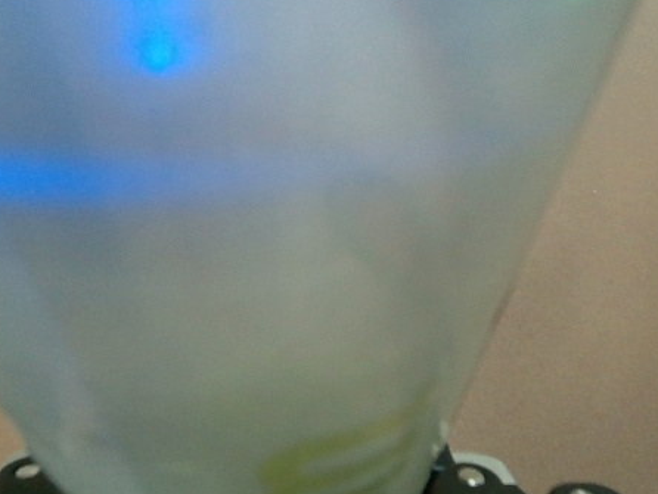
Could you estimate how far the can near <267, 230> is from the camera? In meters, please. That's 0.179 m.
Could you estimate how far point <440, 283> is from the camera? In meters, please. That's 0.230 m.
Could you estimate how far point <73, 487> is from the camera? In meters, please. That's 0.113 m.
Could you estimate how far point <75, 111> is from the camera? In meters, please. That's 0.171 m.
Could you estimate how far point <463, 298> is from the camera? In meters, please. That's 0.243 m.
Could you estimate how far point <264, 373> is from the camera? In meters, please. That's 0.148 m.
